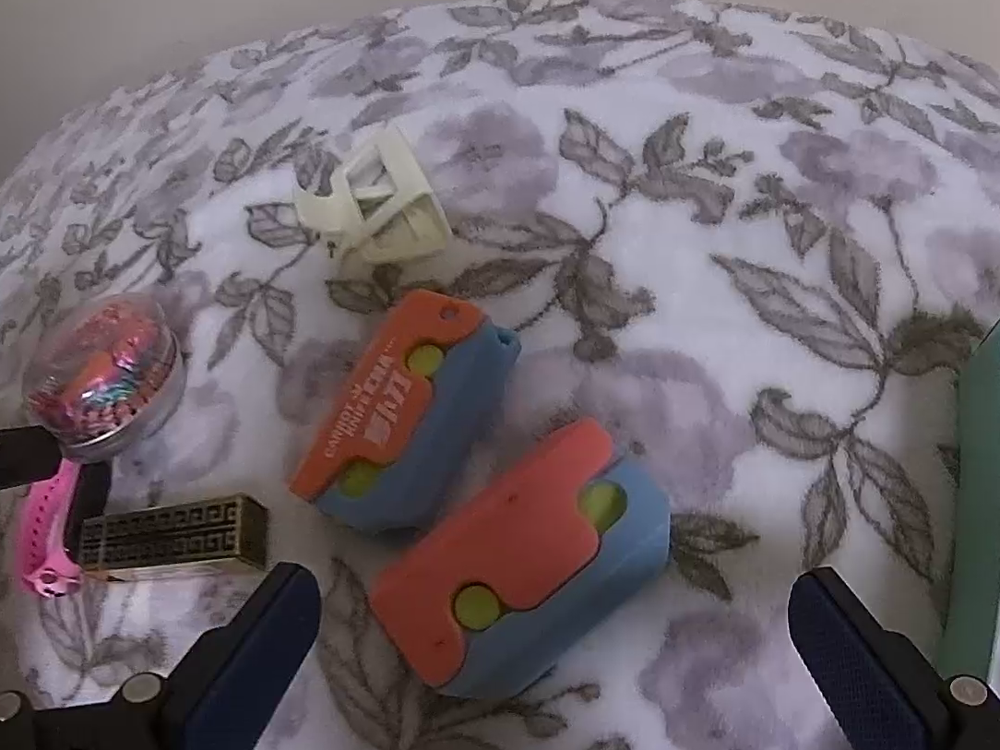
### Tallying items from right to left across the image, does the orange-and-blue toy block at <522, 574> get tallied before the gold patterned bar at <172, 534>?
yes

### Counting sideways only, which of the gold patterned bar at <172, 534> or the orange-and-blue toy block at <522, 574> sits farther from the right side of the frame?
the gold patterned bar

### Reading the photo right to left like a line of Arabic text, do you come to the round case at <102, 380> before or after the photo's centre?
after

